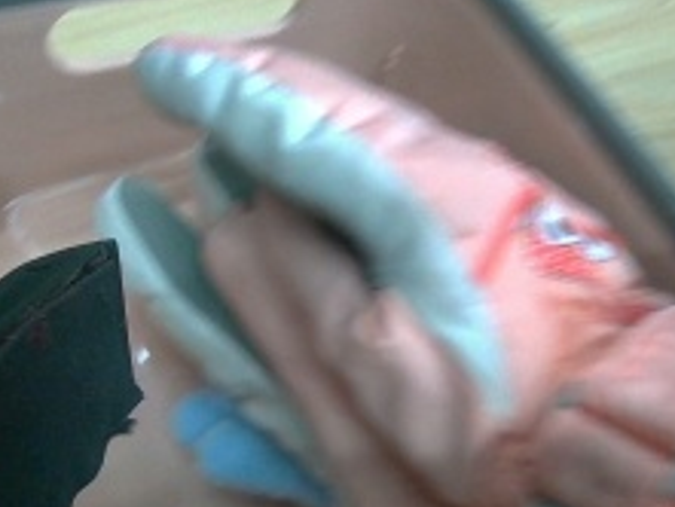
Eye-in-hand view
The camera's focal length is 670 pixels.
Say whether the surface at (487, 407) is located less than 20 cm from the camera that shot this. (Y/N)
Y
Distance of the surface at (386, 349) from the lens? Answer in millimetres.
Depth: 144 mm.
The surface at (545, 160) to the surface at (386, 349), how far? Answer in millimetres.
My estimate is 112 mm.
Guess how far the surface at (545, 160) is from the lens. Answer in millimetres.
222 mm, roughly.
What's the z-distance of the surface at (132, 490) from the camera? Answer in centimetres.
20 cm.
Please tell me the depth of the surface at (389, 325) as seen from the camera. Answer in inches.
Its depth is about 6 in.
